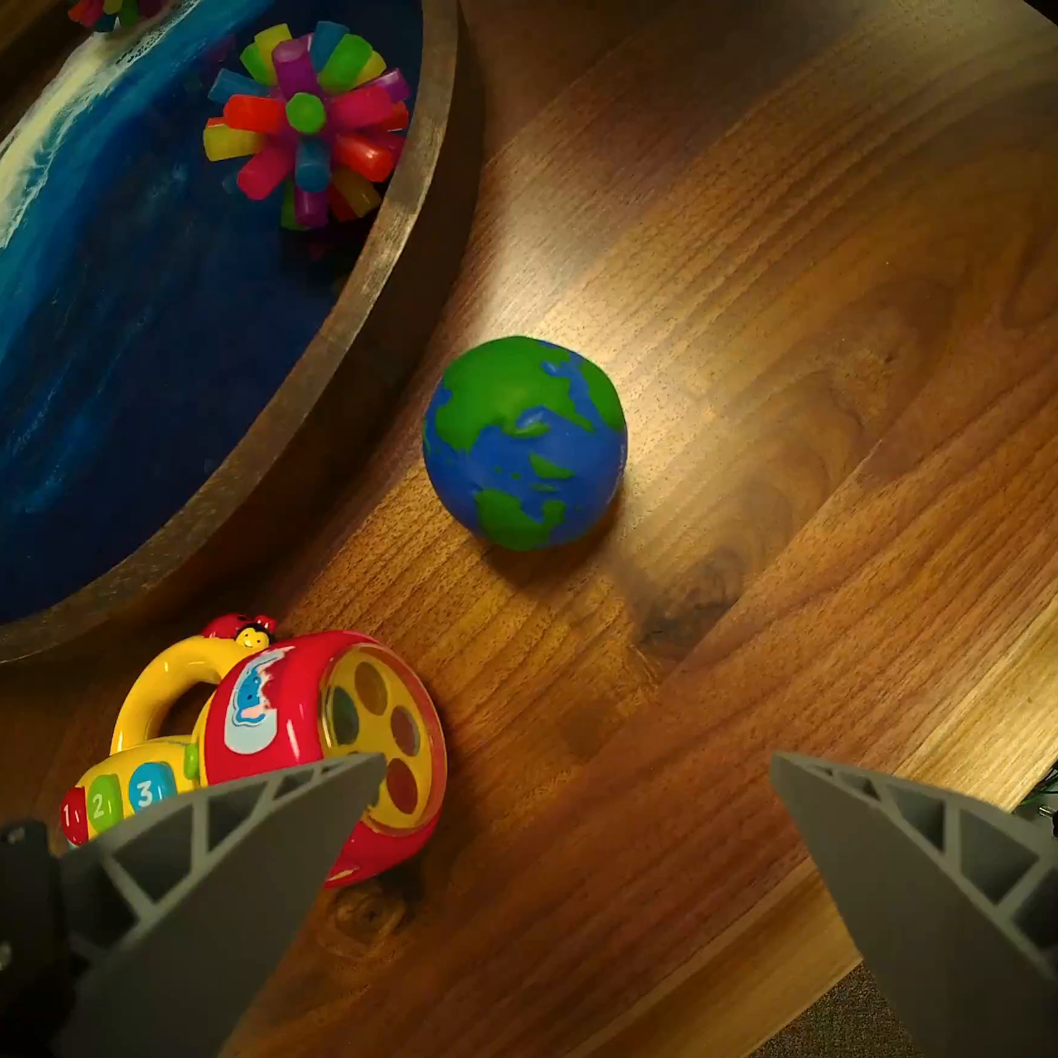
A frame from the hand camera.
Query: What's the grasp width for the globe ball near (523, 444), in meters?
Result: 0.060
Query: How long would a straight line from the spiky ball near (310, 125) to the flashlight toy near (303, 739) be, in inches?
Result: 7.6
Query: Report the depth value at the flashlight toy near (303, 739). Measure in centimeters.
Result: 14.7
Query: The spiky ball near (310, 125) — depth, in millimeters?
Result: 164
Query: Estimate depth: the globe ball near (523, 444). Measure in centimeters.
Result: 15.6
